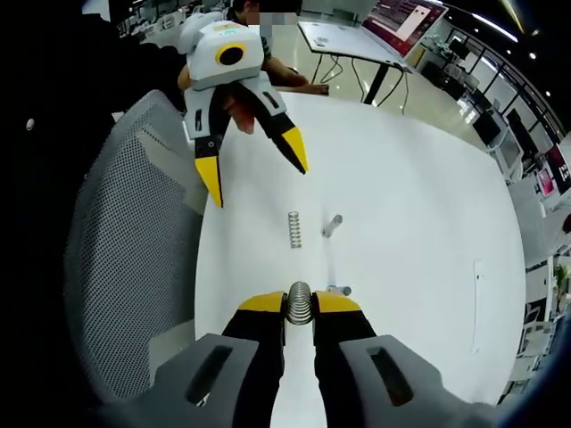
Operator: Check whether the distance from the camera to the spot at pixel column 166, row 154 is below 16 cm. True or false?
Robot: False
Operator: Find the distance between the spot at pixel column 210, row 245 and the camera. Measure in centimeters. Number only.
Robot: 25.2
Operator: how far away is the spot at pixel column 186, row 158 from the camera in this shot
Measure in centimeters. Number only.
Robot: 26.2
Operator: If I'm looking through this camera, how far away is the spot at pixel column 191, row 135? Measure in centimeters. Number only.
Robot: 14.7
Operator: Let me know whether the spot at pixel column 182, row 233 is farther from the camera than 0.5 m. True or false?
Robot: False
